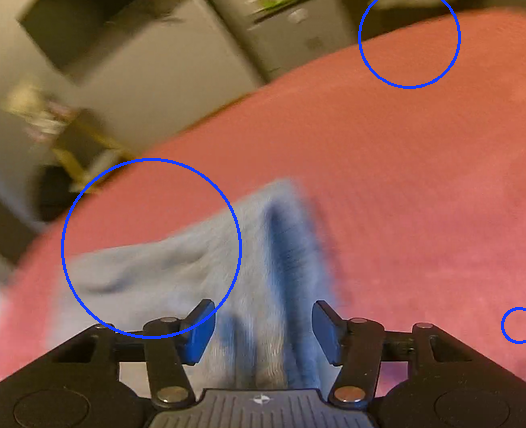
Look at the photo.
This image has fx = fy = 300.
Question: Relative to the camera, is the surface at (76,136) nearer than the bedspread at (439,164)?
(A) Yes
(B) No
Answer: (B)

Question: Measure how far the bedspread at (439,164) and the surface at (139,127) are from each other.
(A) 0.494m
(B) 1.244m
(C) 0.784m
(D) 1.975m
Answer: (D)

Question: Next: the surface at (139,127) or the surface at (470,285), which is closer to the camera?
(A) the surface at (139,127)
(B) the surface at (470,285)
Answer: (B)

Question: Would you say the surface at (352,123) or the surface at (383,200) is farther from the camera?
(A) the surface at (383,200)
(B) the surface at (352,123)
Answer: (B)

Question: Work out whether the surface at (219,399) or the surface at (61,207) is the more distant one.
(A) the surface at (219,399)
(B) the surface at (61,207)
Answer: (B)

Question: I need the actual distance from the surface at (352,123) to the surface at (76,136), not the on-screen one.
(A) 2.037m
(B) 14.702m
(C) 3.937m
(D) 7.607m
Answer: (A)

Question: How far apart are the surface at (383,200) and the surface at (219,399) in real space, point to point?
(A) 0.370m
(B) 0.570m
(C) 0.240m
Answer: (C)

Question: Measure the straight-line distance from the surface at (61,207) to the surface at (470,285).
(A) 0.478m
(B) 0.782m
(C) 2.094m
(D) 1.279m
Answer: (C)

